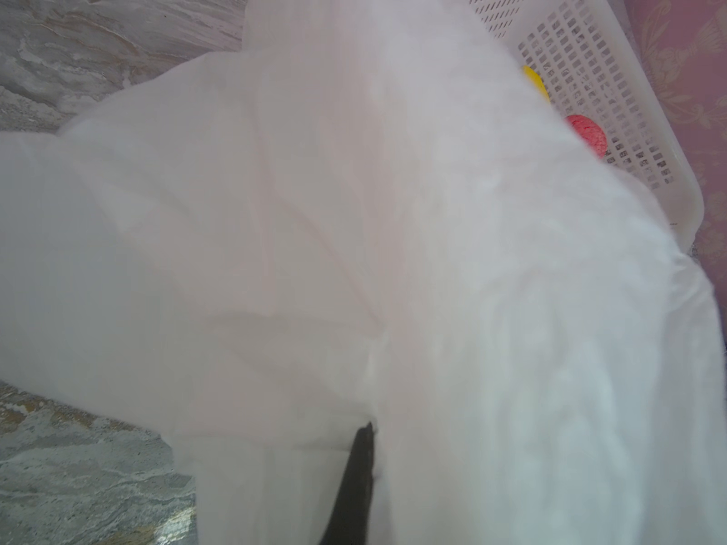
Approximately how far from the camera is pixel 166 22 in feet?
0.893

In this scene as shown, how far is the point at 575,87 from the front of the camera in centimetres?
39.6

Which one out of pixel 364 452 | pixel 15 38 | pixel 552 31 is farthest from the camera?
pixel 552 31

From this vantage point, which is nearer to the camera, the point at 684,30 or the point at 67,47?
the point at 67,47

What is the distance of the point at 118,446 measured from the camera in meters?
0.221

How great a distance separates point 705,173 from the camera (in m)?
0.557

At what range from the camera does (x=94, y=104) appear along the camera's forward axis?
24.3 cm

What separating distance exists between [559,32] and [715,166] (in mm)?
452

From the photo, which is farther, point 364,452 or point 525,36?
point 525,36

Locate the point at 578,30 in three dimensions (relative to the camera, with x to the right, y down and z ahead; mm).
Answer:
(270, -285, 368)

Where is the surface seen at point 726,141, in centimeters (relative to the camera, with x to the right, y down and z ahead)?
(66.2, -22.2, 52.6)

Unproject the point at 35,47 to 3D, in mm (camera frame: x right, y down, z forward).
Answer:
(-247, -159, 237)

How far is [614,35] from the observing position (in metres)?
0.344

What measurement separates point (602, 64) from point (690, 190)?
181mm

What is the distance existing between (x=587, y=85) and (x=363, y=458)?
508mm

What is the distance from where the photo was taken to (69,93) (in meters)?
0.240

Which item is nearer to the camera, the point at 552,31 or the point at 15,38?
the point at 15,38

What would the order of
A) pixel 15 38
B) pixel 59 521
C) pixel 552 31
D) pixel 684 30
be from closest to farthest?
pixel 59 521 → pixel 15 38 → pixel 552 31 → pixel 684 30

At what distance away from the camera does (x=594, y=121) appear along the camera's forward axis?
1.296 feet

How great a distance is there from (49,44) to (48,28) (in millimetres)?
12

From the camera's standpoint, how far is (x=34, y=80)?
234 mm

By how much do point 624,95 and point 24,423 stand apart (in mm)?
640

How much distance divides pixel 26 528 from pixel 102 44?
326 mm
